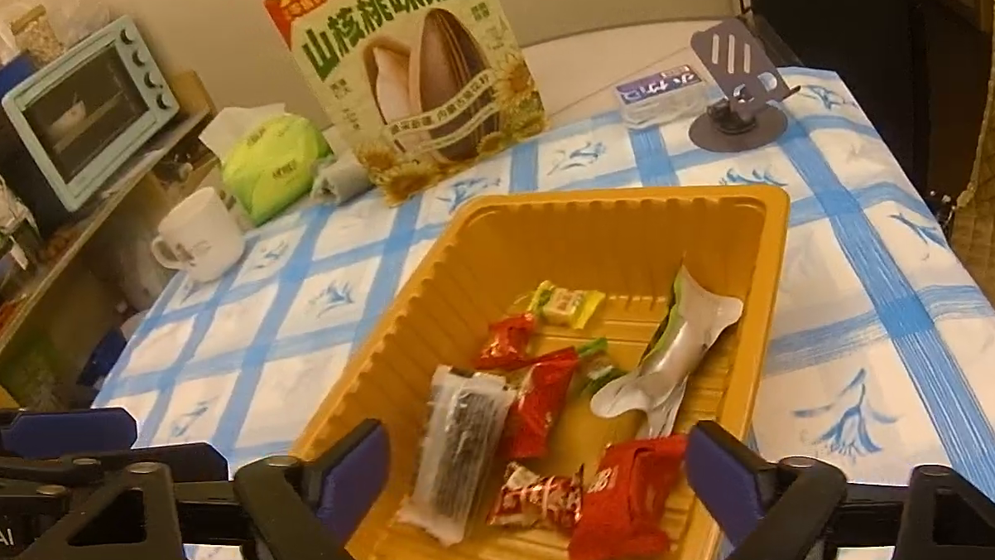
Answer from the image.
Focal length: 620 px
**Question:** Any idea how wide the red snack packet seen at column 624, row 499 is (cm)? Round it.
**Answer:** around 4 cm

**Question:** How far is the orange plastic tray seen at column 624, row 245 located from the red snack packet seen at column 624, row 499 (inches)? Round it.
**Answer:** around 7 in

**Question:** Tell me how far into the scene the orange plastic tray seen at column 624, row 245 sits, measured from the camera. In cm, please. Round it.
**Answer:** around 38 cm

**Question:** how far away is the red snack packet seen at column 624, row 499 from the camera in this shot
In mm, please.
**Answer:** around 256 mm

